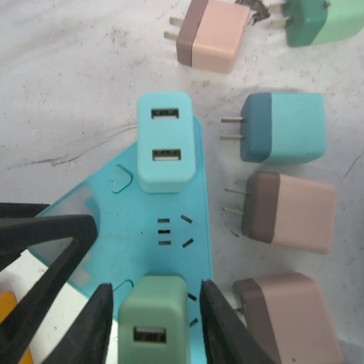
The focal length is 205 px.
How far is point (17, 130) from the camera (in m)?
0.208
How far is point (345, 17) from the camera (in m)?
0.137
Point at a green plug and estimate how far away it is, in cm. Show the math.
Location: (152, 302)
Edges: (118, 319), (187, 319)
Apparent span = 187 - 118 = 69 px
Actual span ≈ 2.6 cm
Depth = focal length × actual span / apparent span = 205 × 2.6 / 69 = 7.7 cm
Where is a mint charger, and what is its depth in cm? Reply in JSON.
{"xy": [330, 19], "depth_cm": 13.8}
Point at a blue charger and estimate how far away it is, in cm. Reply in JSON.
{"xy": [282, 127], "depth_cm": 13.1}
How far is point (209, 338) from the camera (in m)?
0.067
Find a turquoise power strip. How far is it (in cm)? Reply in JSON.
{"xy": [134, 233], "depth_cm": 12.6}
